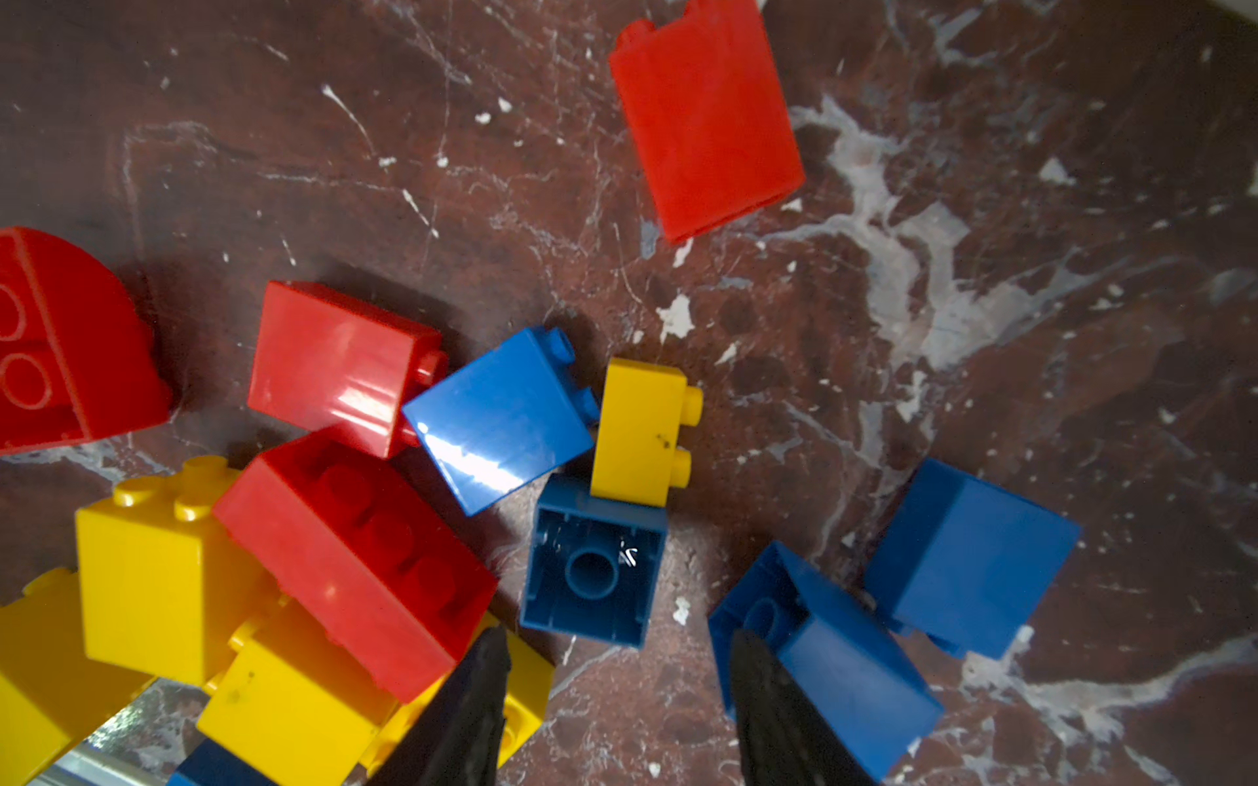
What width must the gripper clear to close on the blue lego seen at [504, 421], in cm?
About 4.0 centimeters, judging by the image.
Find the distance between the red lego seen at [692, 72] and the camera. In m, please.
About 0.093 meters from the camera.
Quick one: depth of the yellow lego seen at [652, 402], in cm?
Depth: 10.7 centimeters.
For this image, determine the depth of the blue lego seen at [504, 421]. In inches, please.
It's 4.3 inches away.
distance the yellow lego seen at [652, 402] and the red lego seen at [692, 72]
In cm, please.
Around 6.7 centimeters, point to point.
